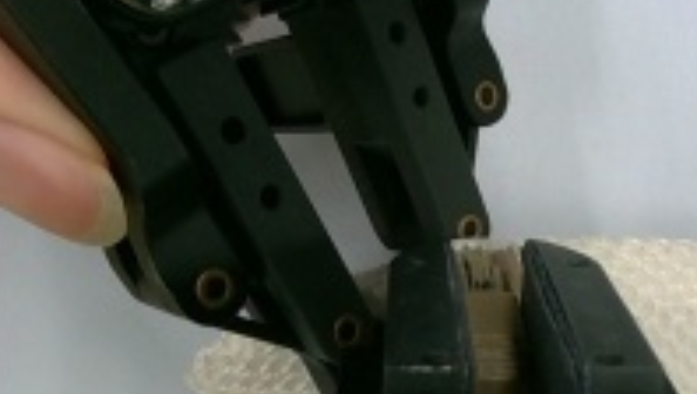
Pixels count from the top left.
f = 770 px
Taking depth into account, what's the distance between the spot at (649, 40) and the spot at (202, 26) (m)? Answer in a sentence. The 3D distance between the spot at (649, 40) and the spot at (202, 26) comes to 0.116 m.
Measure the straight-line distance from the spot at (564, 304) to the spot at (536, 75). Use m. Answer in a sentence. As the crow flies, the spot at (564, 304) to the spot at (536, 75) is 0.107 m.
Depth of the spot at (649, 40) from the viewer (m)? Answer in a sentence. The spot at (649, 40) lies at roughly 0.175 m from the camera.
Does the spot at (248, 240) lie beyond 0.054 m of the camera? yes
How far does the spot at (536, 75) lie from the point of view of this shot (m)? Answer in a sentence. The spot at (536, 75) sits 0.176 m from the camera.
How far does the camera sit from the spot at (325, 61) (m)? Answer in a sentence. As far as I can tell, the spot at (325, 61) is 0.128 m from the camera.
